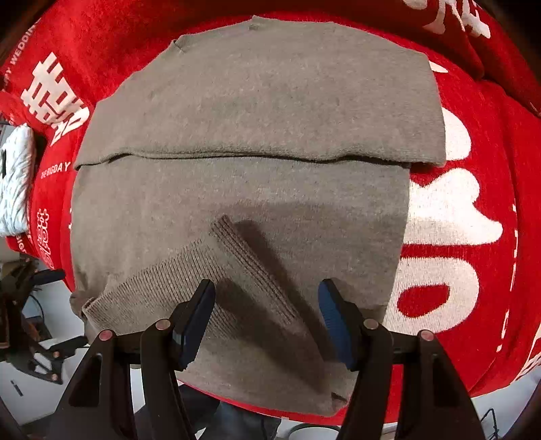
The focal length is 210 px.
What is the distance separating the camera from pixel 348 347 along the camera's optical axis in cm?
6.6

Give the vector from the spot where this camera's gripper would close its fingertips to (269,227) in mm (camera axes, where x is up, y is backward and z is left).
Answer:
(35, -11, -2)

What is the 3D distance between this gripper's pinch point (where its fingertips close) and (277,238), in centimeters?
3.1

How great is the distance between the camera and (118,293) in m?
0.130

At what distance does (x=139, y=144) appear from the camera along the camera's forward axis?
173 millimetres

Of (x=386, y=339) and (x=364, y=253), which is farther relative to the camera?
(x=364, y=253)

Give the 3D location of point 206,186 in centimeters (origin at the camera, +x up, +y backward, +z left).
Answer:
(3.1, -15.7, 4.6)

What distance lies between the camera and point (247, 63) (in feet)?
0.504

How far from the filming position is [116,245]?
185mm

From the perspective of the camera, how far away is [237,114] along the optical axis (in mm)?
146

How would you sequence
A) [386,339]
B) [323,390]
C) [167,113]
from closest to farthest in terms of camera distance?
1. [386,339]
2. [323,390]
3. [167,113]

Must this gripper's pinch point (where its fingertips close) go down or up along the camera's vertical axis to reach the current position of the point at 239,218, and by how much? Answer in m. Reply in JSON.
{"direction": "up", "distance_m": 0.042}

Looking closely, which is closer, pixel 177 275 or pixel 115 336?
pixel 115 336

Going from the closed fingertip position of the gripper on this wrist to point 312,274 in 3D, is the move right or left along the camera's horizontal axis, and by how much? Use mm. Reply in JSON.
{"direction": "right", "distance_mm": 30}

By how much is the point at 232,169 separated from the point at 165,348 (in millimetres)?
126

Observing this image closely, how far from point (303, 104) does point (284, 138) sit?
0.034 m

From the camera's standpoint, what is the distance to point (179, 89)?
17.3cm

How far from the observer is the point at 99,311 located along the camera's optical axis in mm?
127

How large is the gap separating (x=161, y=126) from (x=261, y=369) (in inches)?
8.86

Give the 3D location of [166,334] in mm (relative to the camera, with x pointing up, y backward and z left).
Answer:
(-43, -68, 39)

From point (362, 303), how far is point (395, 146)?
106 mm

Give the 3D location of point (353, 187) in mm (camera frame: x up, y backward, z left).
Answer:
(26, -128, -58)

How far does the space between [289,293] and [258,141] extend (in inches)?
4.17

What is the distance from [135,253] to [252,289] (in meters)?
0.129

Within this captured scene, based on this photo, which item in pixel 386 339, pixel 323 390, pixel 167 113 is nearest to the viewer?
pixel 386 339

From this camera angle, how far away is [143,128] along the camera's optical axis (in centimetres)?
17.6

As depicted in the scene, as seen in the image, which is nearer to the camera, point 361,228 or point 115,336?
point 115,336
